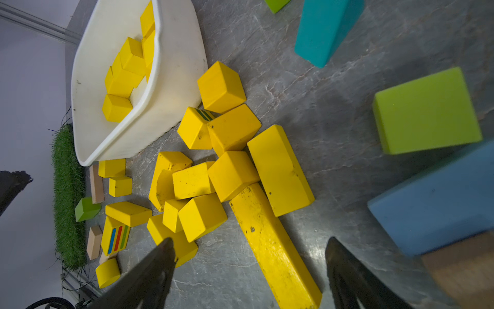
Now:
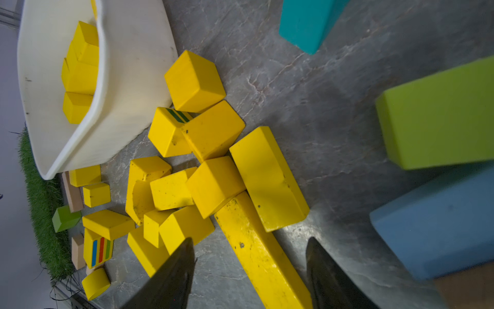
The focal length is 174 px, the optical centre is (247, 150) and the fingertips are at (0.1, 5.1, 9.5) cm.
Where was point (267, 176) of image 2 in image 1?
[279, 166]
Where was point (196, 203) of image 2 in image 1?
[215, 188]
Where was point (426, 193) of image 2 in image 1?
[414, 180]
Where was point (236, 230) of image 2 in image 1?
[248, 215]
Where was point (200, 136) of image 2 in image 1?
[223, 131]
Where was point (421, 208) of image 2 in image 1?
[409, 192]
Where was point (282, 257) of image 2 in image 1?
[288, 242]
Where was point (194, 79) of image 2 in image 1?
[223, 84]
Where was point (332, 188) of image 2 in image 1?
[335, 180]
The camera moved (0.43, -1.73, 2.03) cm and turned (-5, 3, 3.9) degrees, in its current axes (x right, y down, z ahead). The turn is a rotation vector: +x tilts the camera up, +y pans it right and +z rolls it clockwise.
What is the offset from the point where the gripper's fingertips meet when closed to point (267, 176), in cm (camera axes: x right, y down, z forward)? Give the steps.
In image 1: (279, 166)
Lens distortion: small
Corrected for the turn = (279, 166) rotated by (5, -3, -3.9) degrees = (270, 149)
Parallax in y = 149 - 176 = -27 px
Pixels from centre = 149 - 150 = -1 px
Depth = (focal length · move down - pixels from centre · move ahead) / parallax = (174 · (-1.73) - (-1) · 2.03) / (-27) = (-301.02 - (-2.03)) / (-27) = -298.99 / (-27) = 11.1 cm
Right of the camera = (x - centre x) · depth / focal length = (267 - 247) · 11.1 / 174 = 1.3 cm
Down from the camera = (y - centre y) · depth / focal length = (176 - 150) · 11.1 / 174 = 1.7 cm
Offset = (right, down, depth) - fingertips = (1.3, 1.7, 11.1) - (0.1, 5.1, 9.5) = (1.2, -3.4, 1.6) cm
Is that point where the fingertips would close? no
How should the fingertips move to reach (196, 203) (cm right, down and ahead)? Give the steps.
In image 1: (215, 188)
Lens distortion: small
Corrected for the turn = (215, 188) rotated by (5, -3, -3.9) degrees = (208, 175)
Parallax in y = 175 - 203 = -28 px
Pixels from centre = 175 - 150 = 25 px
Depth = (focal length · move down - pixels from centre · move ahead) / parallax = (174 · (-1.73) - 25 · 2.03) / (-28) = (-301.02 - 50.75) / (-28) = -351.77 / (-28) = 12.6 cm
Right of the camera ≈ -3.7 cm
Down from the camera ≈ 3.6 cm
Offset = (right, down, depth) - fingertips = (-3.7, 3.6, 12.6) - (0.1, 5.1, 9.5) = (-3.8, -1.5, 3.1) cm
Is that point where the fingertips would close? no
